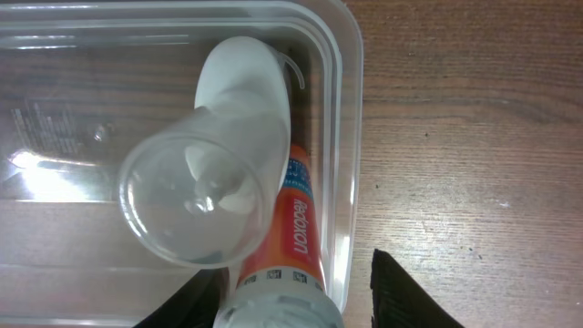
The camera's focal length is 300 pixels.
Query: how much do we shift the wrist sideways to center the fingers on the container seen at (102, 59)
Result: Left 12.3 cm
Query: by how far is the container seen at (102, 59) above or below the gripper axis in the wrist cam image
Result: Up 5.3 cm
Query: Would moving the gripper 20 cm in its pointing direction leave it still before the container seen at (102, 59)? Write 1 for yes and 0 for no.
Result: 0
